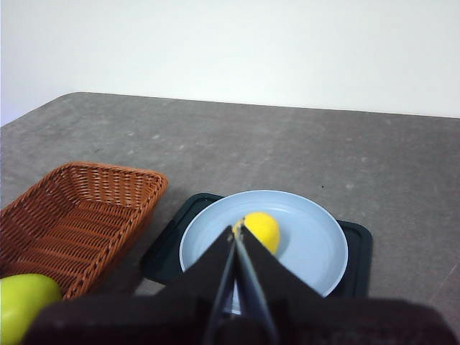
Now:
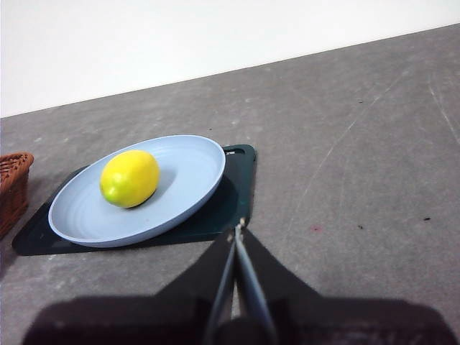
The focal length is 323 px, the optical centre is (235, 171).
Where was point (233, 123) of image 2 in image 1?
[347, 187]
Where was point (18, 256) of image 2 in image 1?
[143, 278]
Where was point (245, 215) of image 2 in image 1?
hidden
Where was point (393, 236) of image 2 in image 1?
out of view
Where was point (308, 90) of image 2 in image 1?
[433, 171]
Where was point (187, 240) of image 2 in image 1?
hidden
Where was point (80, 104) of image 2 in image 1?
[193, 104]
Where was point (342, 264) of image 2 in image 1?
out of view
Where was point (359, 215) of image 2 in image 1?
out of view
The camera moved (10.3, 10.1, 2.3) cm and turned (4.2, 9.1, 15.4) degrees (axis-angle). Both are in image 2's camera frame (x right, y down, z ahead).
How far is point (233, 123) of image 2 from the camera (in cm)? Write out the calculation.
Match in image 1: (347, 187)
Lens distortion: small
Without the rotation = (347, 187) rotated by (-4.2, -9.1, -15.4) degrees = (296, 187)
Parallax in y = 187 - 123 = 64 px
Pixels from centre = 187 - 171 = 16 px
Depth = (focal length * move down - pixels from centre * move ahead) / parallax = (323 * 10.1 - 16 * 2.3) / 64 = (3262.3 - 36.8) / 64 = 3225.5 / 64 = 50.4 cm
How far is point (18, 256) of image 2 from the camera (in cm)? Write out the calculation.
Match in image 1: (143, 278)
Lens distortion: small
Without the rotation = (143, 278) rotated by (-4.2, -9.1, -15.4) degrees = (120, 341)
Parallax in x = 120 - 18 = 102 px
Pixels from centre = 120 - 235 = -115 px
Depth = (focal length * move right - pixels from centre * move ahead) / parallax = (323 * 10.3 - (-115) * 2.3) / 102 = (3326.9 - (-264.5)) / 102 = 3591.4 / 102 = 35.2 cm
